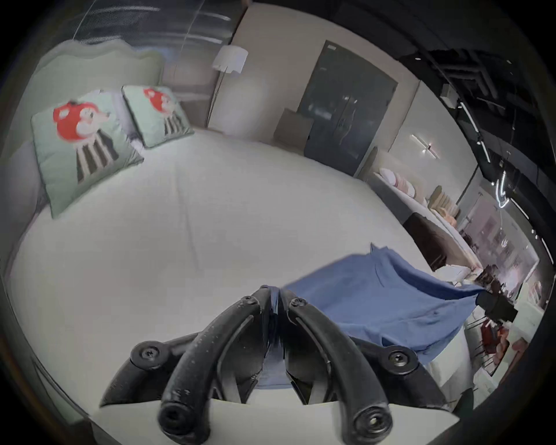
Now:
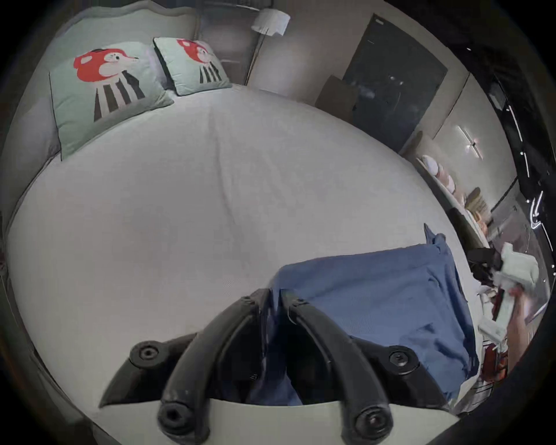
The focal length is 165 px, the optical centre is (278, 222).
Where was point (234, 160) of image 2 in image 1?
[201, 223]
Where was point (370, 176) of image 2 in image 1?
[316, 212]
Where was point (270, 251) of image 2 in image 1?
[234, 291]
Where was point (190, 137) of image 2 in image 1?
[164, 202]
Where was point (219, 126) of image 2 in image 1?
[186, 188]
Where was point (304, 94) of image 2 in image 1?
[261, 130]
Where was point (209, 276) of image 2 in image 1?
[197, 312]
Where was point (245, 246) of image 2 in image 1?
[217, 290]
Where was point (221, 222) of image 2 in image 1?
[199, 275]
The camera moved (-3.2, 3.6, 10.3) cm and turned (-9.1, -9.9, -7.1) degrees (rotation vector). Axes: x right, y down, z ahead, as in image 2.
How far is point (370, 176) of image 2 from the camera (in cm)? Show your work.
Match in image 1: (316, 212)
Lens distortion: too large to triangulate
Depth ≈ 42.7 cm
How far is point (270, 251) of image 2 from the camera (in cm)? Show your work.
Match in image 1: (234, 291)
Lens distortion: too large to triangulate
Depth ≈ 18.8 cm
